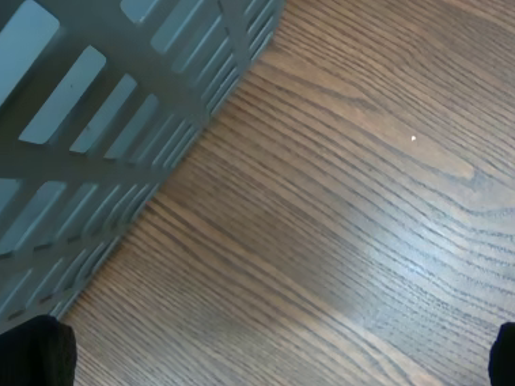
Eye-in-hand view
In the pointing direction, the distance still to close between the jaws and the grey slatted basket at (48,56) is 3.4 centimeters.
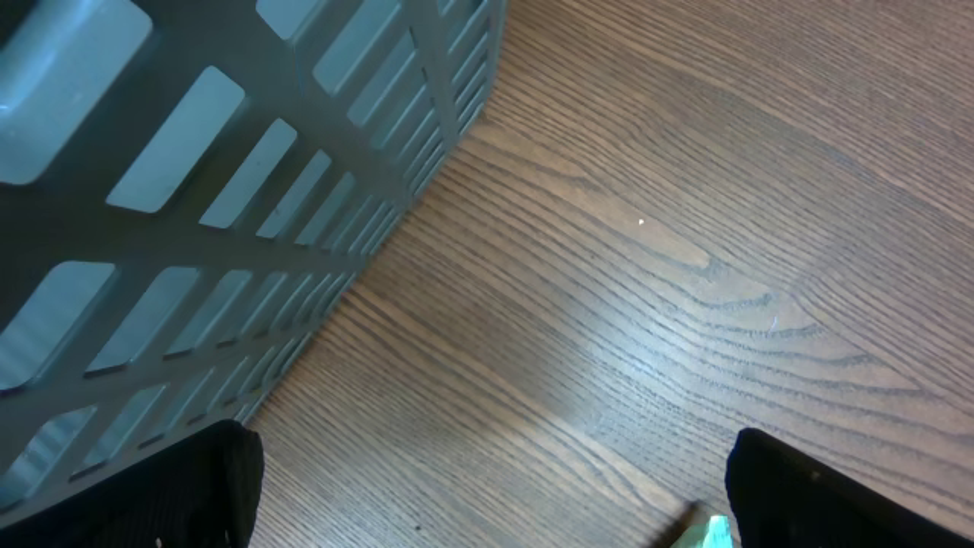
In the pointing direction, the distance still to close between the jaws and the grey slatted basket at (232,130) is 3.2 centimeters.
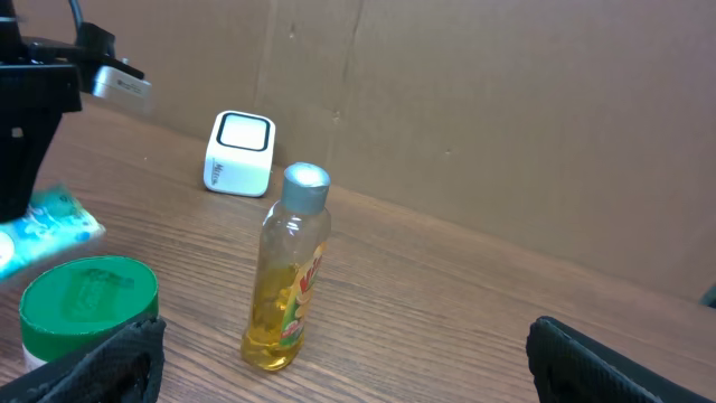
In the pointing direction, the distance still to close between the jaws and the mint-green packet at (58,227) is 14.5 centimeters.
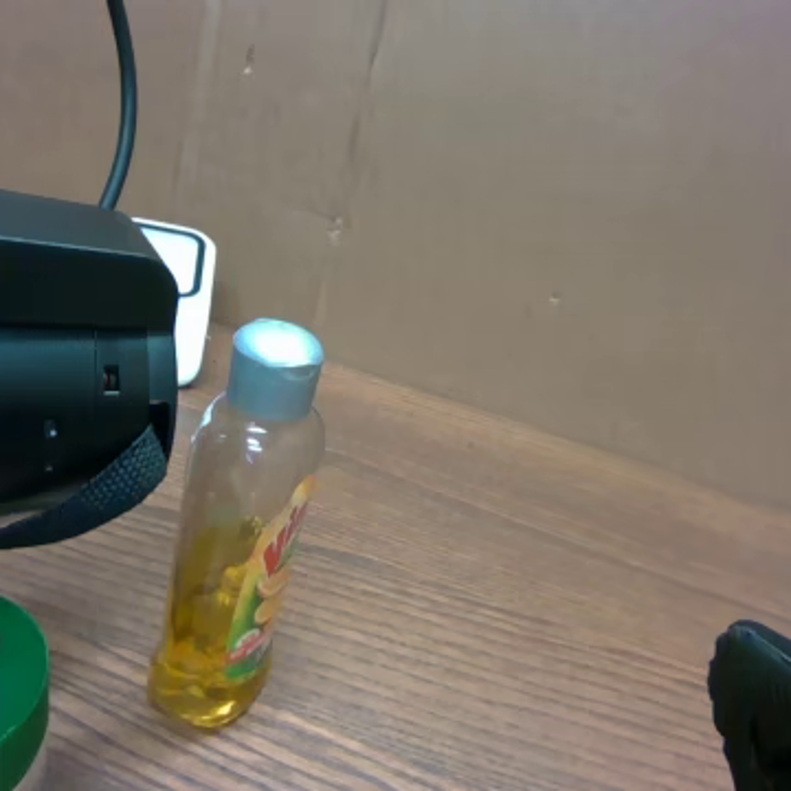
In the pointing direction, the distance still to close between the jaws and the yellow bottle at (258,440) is 14.0 centimeters.
